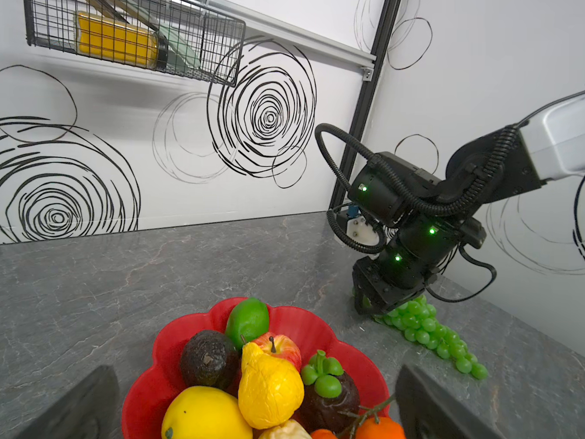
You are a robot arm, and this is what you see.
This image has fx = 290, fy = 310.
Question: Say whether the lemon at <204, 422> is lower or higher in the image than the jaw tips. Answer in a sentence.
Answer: In the image, the lemon at <204, 422> appears lower than the jaw tips.

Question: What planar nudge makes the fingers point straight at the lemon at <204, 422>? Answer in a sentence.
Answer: The horizontal and vertical correction to target the lemon at <204, 422> is 4.0 centimetres to the left and 14.7 centimetres down.

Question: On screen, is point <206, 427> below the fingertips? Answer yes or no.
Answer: Yes.

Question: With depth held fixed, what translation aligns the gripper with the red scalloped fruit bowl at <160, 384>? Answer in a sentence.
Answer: To line the gripper up with the red scalloped fruit bowl, it should move 9.1 centimetres to the left and 17.6 centimetres down.

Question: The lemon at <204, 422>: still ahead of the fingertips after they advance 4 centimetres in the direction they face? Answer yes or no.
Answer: yes

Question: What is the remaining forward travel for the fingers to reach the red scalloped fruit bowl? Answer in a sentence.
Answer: The fingertips would come level with the red scalloped fruit bowl after a forward move of 12.1 centimetres.

